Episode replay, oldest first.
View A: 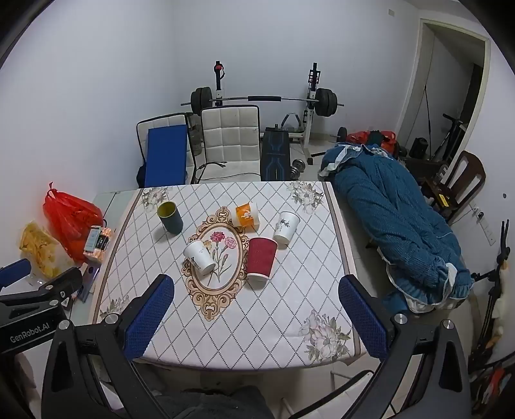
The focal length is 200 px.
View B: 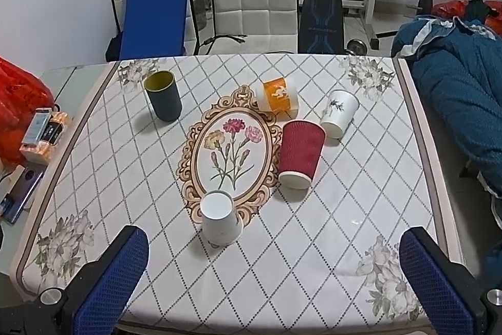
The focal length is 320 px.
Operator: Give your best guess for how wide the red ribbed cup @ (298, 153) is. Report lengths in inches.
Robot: roughly 3.0 inches
